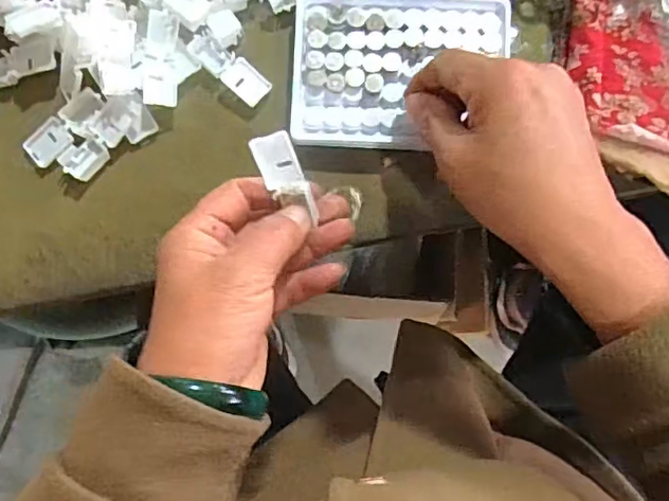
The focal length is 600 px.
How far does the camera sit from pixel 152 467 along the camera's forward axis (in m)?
0.241

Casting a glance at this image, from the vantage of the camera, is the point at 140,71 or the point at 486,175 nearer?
the point at 486,175

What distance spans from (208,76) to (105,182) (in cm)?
9.1

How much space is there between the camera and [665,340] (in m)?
0.248

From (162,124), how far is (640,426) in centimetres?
31.3

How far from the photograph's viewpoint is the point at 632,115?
359 mm

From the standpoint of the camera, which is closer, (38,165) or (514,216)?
(514,216)

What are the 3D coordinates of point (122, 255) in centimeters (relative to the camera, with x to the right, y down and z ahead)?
(-13.0, 0.4, 37.1)

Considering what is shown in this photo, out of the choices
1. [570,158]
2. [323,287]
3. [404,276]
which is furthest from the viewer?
[404,276]

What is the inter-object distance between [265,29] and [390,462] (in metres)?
0.285

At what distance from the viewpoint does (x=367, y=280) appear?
0.807 m

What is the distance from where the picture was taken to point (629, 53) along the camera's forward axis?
36.3 centimetres

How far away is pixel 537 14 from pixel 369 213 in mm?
167

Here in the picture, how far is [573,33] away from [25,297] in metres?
0.369

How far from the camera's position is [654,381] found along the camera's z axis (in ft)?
0.828

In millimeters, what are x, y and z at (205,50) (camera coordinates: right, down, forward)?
(-80, -124, 380)

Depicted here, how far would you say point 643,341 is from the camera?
0.253 m

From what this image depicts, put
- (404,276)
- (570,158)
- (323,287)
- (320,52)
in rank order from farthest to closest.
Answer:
(404,276)
(320,52)
(323,287)
(570,158)

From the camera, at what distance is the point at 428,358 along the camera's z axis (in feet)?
1.433

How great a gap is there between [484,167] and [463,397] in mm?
182

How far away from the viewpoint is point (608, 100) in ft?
1.185

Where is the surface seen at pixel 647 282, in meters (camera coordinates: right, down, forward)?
(0.137, 0.014, 0.259)

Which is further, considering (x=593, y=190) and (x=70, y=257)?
(x=70, y=257)
